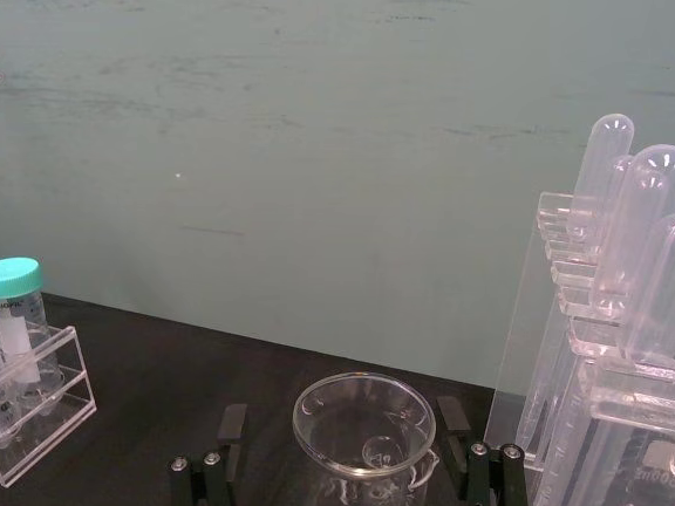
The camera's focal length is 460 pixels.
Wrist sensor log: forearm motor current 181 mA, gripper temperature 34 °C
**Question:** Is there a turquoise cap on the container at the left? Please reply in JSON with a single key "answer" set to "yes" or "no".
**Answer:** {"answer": "yes"}

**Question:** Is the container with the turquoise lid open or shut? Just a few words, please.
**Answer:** shut, lid on

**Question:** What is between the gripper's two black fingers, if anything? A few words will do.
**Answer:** a clear glass beaker

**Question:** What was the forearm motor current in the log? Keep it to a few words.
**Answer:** 181 mA

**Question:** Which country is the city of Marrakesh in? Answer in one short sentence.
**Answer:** Marrakesh is in Morocco.

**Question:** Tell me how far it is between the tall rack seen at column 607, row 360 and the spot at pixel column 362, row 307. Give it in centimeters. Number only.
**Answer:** 61.7

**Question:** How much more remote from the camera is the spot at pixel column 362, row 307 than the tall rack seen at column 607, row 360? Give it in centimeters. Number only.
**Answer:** 61.4

